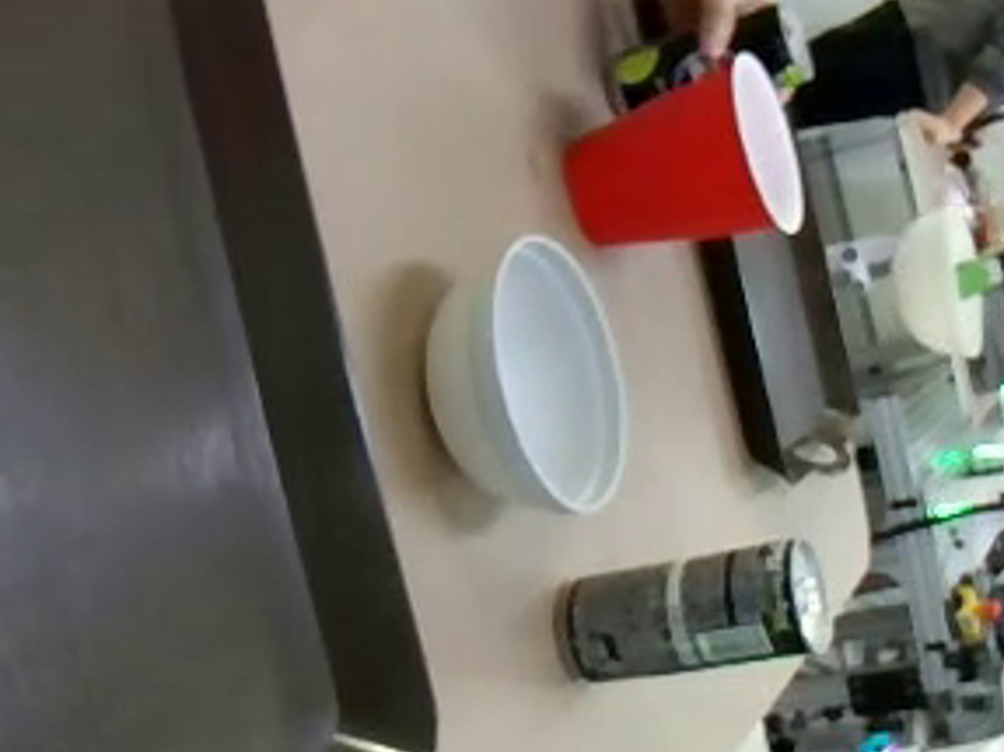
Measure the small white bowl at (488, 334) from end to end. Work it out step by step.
Real size: about 10.4 cm
Opposite edges: (526, 239), (526, 501)
Size in the image = 501 - 239 = 262 px
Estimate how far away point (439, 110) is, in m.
0.541
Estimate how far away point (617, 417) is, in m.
0.545
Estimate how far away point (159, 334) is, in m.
0.380
